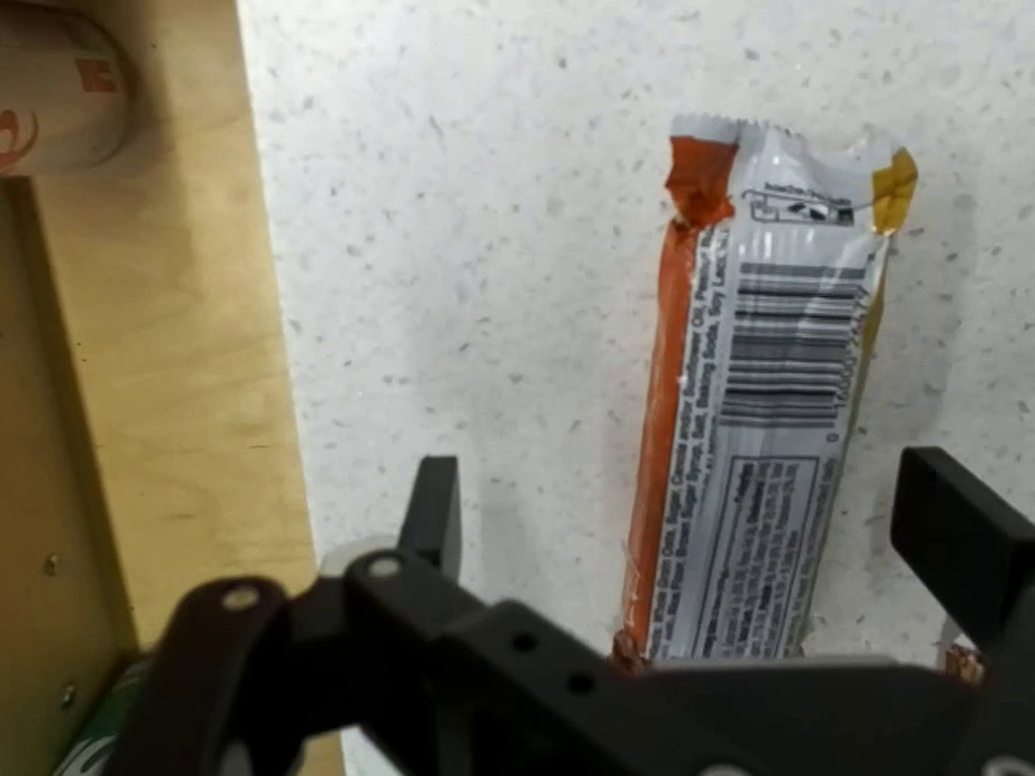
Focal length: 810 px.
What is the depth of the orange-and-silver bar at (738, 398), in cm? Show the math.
True size ~ 4.0 cm
Edge pixels: (647, 388), (855, 411)
Size in pixels = sqrt((855 - 647)**2 + (411 - 388)**2) = 209 px
Depth = focal length * true size / size in pixels = 810 * 4.0 / 209 = 15.5 cm
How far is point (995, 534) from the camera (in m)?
0.12
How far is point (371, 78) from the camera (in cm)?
16.2
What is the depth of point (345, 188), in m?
0.17
